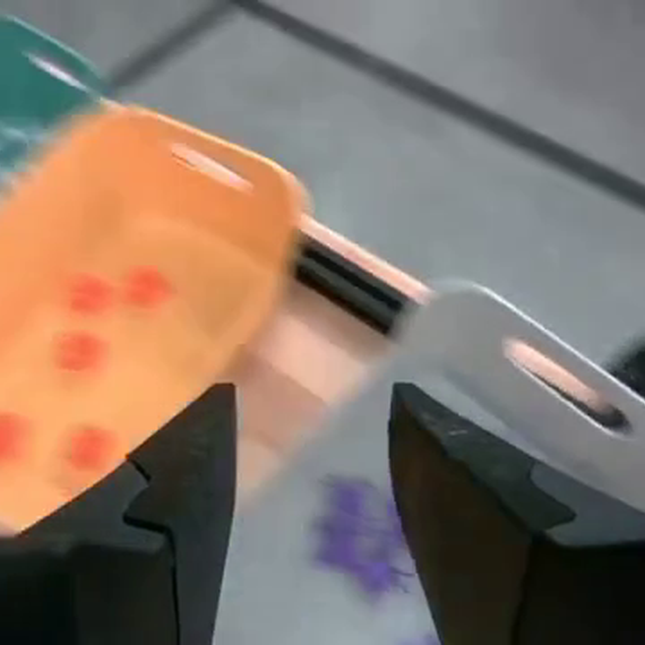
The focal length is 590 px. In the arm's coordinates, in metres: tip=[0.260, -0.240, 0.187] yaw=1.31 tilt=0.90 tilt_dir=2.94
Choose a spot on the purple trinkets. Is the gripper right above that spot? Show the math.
Purple trinkets: pixel (355, 531)
Spot straight below the gripper: (322, 571)
Gap right in the image ≈ 0.017 m
Gap up in the image ≈ 0.018 m
Image right, in the arm's axes = (cos(yaw), sin(yaw)) = (cos(1.31), sin(1.31)) = (0.258, 0.966)
Image up, in the arm's axes = (-sin(yaw), cos(yaw)) = (-0.966, 0.258)
Move = gap right · image right + gap up · image up = 0.017 · (0.258, 0.966) + 0.018 · (-0.966, 0.258) = (-0.013, 0.021) m
Target = tip + move = (0.260, -0.240) + (-0.013, 0.021) = (0.247, -0.219) m
Length of the move = √((-0.013)² + 0.021²) = 0.025 m
Lined up (within 0.02 m)? 0.025 ≥ 0.02, so no
